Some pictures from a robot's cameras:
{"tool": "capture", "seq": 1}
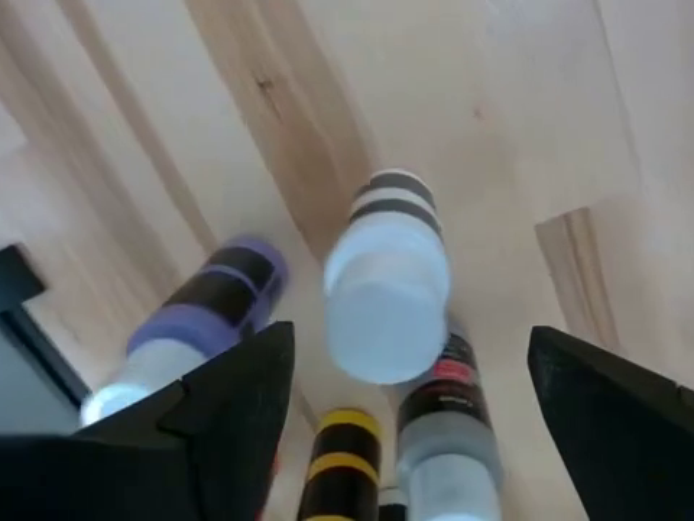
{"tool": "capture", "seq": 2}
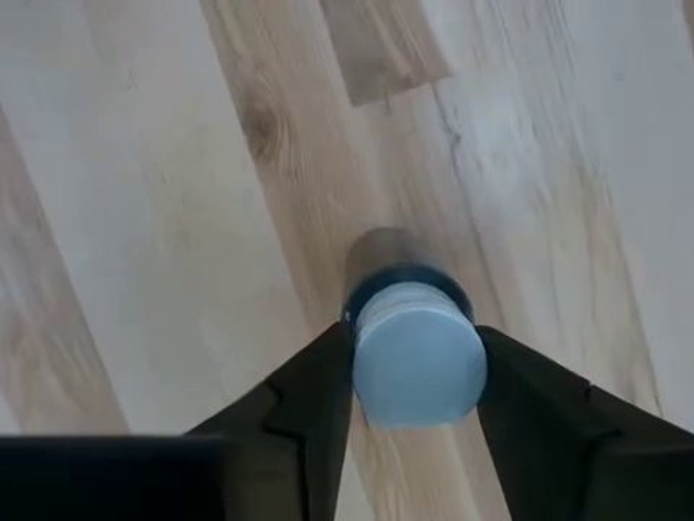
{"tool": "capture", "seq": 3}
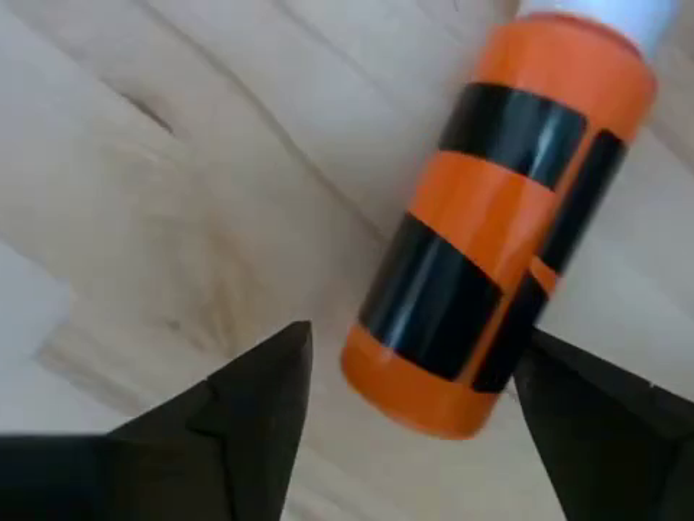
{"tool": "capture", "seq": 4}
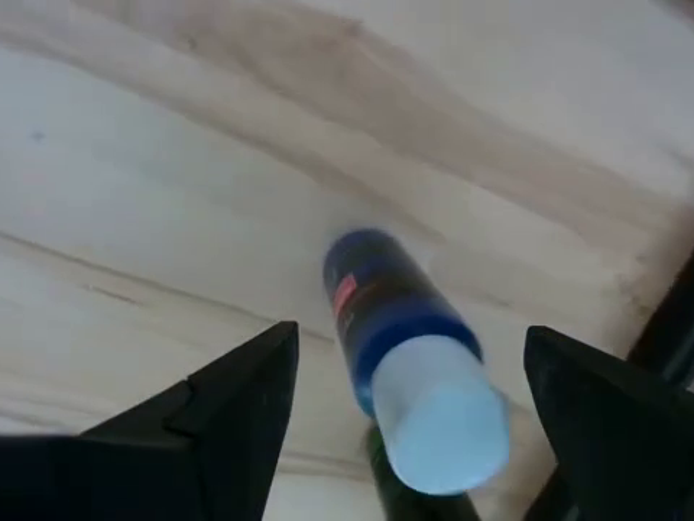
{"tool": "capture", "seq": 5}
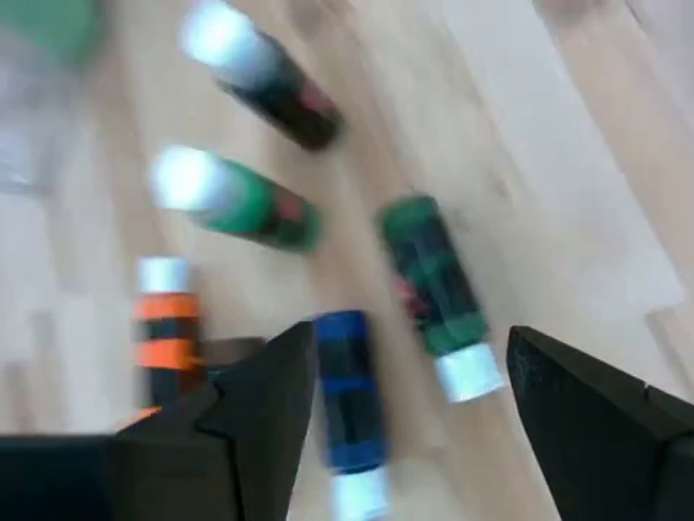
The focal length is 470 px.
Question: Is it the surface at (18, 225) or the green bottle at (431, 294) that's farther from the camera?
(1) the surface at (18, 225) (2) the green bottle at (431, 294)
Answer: 1

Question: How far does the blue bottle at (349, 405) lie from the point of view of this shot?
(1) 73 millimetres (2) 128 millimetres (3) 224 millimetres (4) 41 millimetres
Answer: 3

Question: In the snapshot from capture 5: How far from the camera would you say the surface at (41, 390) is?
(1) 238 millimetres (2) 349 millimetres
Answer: 2

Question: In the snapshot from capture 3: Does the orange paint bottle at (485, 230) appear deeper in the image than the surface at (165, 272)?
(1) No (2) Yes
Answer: 1

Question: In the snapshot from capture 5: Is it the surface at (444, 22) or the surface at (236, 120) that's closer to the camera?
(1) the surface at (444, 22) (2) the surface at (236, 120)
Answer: 1

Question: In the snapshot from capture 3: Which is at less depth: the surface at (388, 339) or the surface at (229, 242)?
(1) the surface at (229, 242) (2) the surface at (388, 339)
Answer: 2

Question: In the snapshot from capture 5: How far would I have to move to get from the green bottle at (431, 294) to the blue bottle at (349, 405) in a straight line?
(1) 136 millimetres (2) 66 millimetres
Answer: 2

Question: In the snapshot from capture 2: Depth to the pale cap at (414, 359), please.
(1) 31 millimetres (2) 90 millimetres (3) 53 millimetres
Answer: 2

